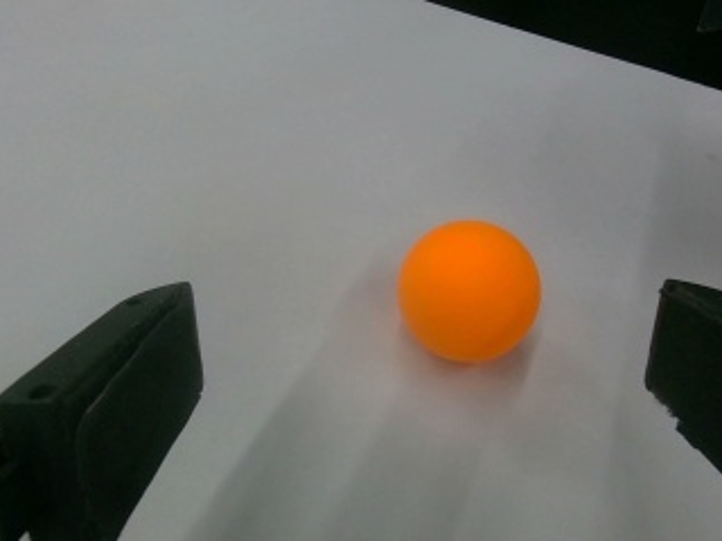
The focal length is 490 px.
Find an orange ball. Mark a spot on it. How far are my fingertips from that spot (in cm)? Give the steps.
Where the fingertips would meet: at (416, 302), depth ≈ 11.4 cm
Orange ball: at (468, 280), depth ≈ 12.4 cm
Forward = object depth - fingertip depth = 12.4 - 11.4 = 1.0 cm
Right of the fingertips ≈ 1.4 cm
Down from the fingertips ≈ -0.5 cm
Straight-line distance = √(forward² + right² + down²) = √(1.0² + 1.4² + (-0.5)²) = 1.8 cm
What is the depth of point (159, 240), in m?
0.170
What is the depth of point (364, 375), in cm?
14.3
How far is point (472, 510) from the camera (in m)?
0.121
